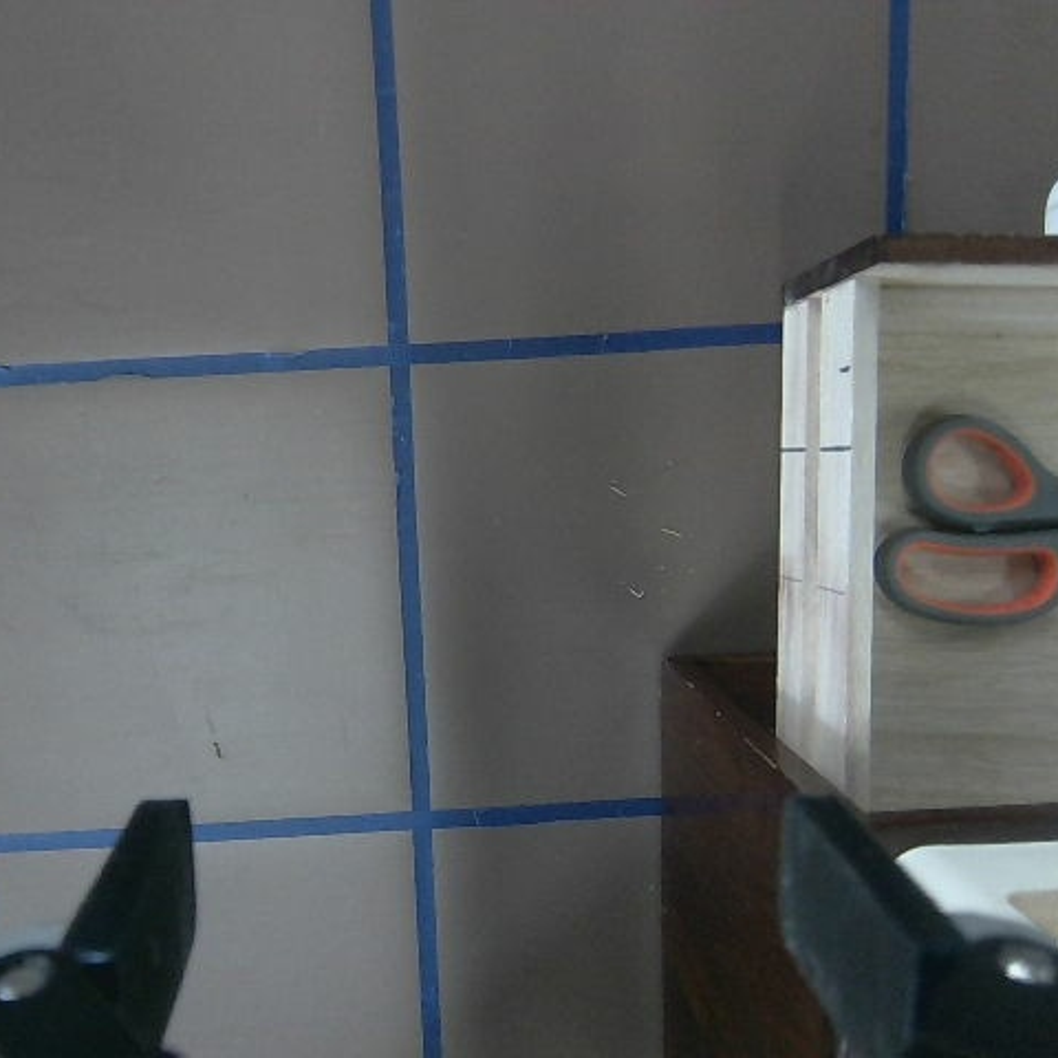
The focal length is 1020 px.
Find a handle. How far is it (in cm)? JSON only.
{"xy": [1006, 578], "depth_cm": 38.3}
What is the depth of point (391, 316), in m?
0.50
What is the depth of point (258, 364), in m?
0.50
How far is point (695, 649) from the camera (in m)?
0.51
